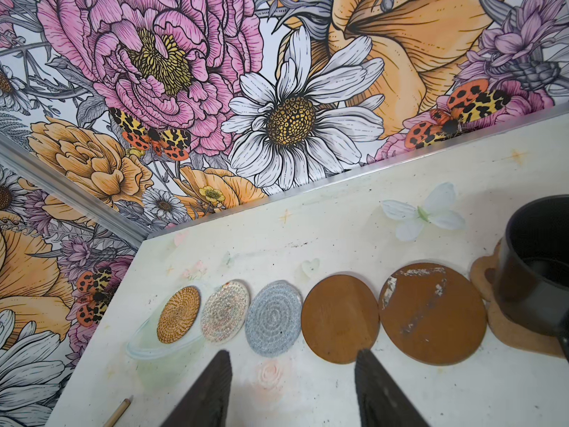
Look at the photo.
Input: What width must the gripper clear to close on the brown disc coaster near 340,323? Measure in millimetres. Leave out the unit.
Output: 106
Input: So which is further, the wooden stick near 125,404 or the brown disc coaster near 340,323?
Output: wooden stick
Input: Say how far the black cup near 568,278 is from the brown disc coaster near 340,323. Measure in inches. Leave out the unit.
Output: 9.2
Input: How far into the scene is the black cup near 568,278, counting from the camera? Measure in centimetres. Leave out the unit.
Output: 23.5
